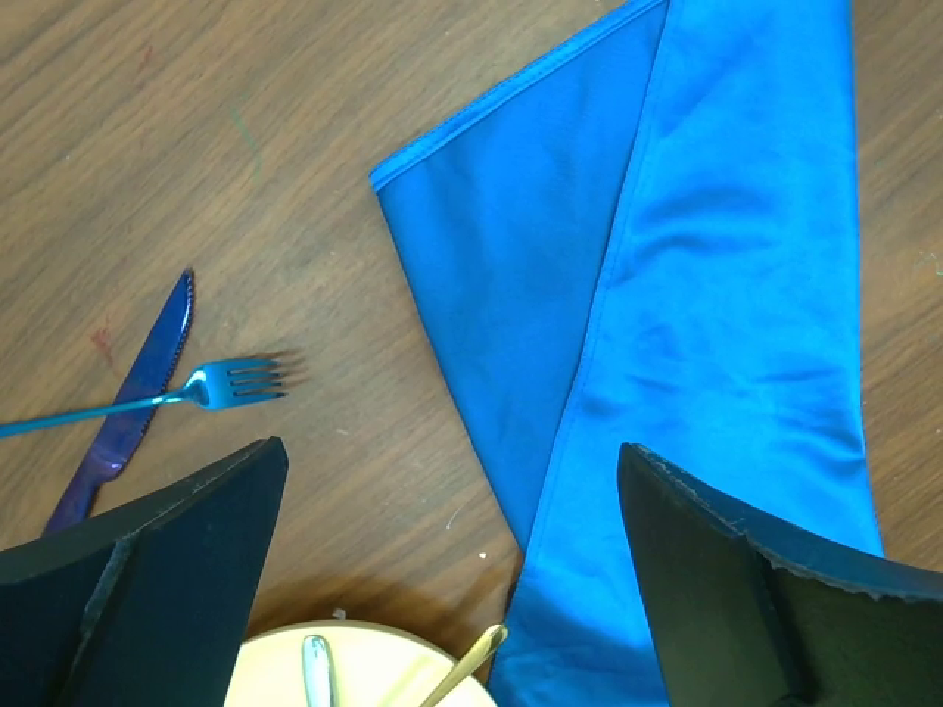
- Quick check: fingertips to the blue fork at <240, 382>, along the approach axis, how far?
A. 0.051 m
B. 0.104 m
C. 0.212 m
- B
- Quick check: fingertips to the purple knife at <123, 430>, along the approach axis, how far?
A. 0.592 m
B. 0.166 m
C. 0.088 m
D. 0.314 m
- C
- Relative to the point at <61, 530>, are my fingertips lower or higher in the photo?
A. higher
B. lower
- A
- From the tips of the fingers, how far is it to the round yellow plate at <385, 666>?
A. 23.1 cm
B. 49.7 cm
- A
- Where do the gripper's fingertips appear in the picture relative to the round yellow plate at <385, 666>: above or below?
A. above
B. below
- A
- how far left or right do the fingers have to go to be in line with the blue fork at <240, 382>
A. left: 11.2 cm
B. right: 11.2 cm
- A
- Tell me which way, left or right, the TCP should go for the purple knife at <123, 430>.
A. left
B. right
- A
